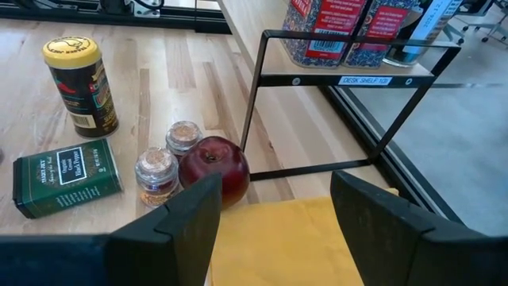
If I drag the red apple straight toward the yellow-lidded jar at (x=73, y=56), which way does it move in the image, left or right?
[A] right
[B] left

[B] left

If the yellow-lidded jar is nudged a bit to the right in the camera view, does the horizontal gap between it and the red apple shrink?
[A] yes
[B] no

[A] yes

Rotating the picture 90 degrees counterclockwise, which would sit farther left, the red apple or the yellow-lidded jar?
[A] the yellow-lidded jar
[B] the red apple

[A] the yellow-lidded jar

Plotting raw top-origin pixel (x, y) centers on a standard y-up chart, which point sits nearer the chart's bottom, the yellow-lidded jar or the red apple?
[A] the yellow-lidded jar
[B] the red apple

[A] the yellow-lidded jar

